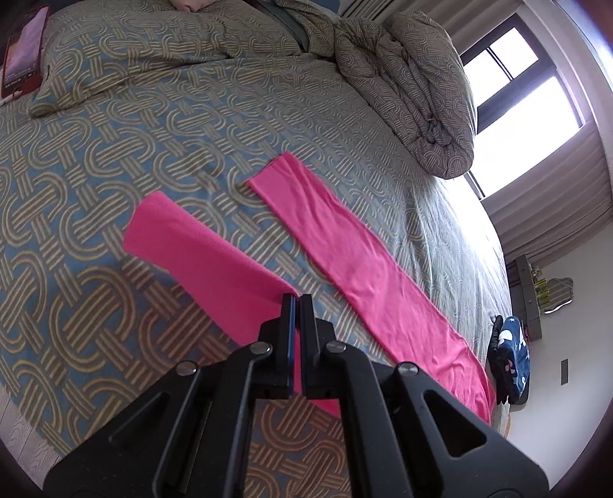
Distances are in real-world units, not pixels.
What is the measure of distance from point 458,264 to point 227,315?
2.059ft

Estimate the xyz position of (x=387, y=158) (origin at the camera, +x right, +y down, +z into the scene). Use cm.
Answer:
(22.5, -20.7, 53.0)

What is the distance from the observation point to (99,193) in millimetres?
163

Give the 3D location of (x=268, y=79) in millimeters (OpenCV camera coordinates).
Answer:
(-56, -330, 393)

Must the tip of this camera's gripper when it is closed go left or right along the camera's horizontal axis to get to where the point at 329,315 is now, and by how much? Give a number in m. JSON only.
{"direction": "right", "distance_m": 0.037}

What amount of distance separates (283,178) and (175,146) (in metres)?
0.146

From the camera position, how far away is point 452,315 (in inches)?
16.28

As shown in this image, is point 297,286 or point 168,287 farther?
point 297,286

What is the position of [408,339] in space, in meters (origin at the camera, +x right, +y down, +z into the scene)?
(0.173, 0.149, 0.311)

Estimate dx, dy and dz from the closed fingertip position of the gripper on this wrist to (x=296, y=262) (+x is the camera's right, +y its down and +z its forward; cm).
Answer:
(0.0, -1.2, 13.0)

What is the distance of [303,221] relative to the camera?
0.288 m

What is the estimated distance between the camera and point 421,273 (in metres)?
0.409

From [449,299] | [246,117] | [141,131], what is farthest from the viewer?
[449,299]

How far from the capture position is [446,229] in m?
0.579

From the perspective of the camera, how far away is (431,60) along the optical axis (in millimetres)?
480

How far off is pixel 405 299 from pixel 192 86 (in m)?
0.488

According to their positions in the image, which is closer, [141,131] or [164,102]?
[141,131]

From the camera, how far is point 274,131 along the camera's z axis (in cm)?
34.3

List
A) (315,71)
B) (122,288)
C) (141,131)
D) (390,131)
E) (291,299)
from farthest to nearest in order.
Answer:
(390,131) → (315,71) → (141,131) → (122,288) → (291,299)

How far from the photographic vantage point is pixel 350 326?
0.864ft

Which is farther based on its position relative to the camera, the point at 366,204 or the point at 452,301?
the point at 452,301

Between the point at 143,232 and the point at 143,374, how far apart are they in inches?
4.24

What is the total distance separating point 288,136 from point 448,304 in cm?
46.4

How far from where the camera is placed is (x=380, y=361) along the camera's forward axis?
0.266 m

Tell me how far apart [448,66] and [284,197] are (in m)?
0.716

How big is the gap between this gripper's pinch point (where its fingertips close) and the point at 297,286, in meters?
0.118

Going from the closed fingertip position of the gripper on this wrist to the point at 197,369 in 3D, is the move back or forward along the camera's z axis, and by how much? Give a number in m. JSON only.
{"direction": "back", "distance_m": 0.063}
